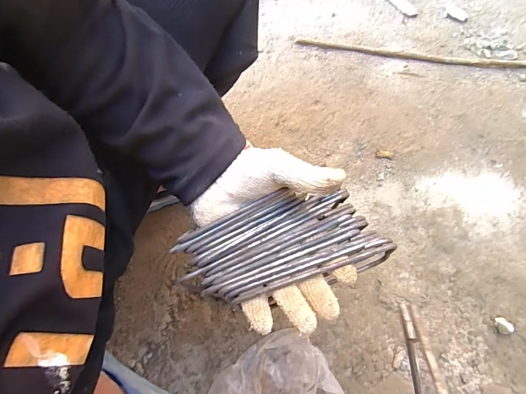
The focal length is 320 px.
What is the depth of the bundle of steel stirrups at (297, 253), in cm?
27.6
